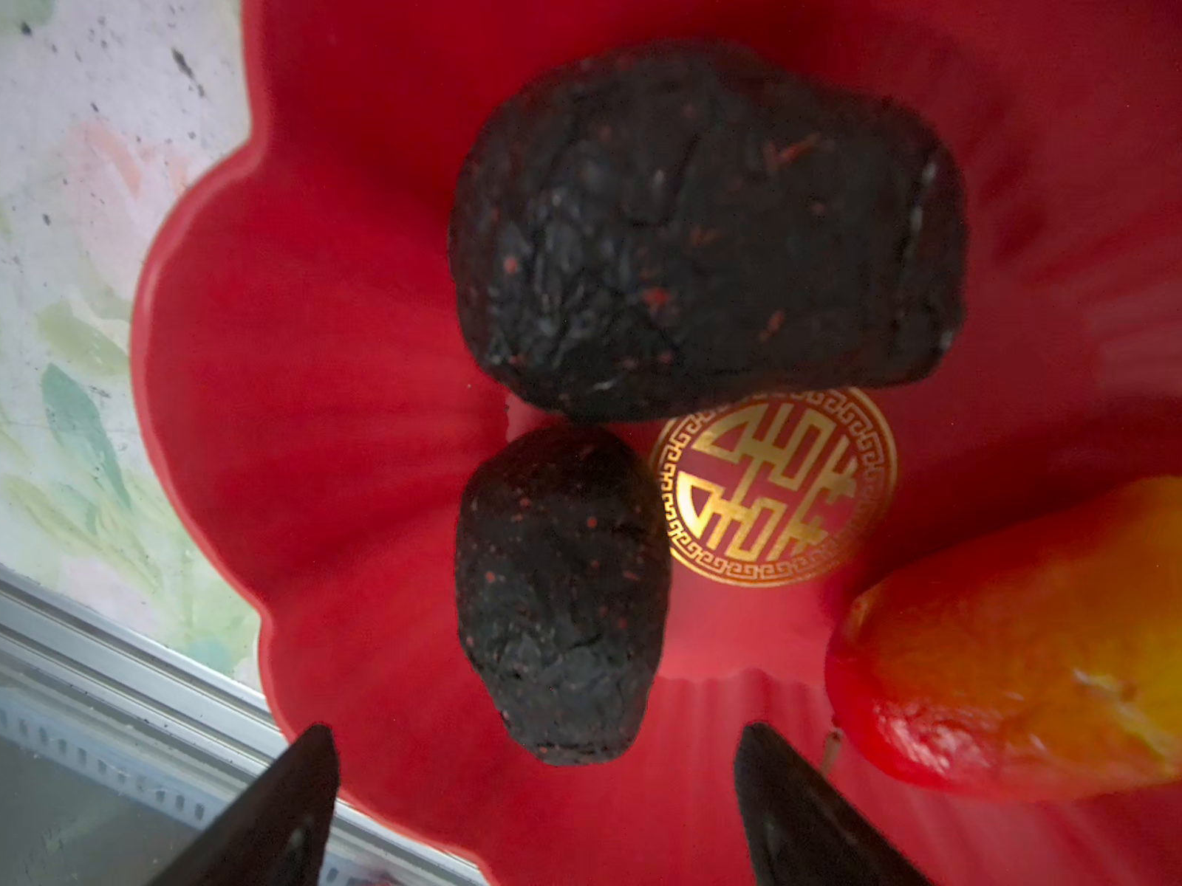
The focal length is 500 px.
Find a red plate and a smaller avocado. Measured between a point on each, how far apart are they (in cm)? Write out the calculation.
Red plate: pixel (318, 383), depth ≈ 10.4 cm
Smaller avocado: pixel (563, 599), depth ≈ 9.1 cm
Offset across the image ≈ 6.4 cm
Depth offset = 10.4 - 9.1 = 1.3 cm
Total distance = sqrt(offset across the image^2 + depth offset^2) = sqrt(6.4^2 + 1.3^2) = 6.5 cm
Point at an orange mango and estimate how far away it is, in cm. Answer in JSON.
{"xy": [1052, 635], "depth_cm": 9.2}
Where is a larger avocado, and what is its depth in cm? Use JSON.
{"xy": [710, 232], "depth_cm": 5.6}
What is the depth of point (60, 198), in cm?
13.0
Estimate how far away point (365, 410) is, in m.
0.114
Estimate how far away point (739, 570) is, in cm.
13.9
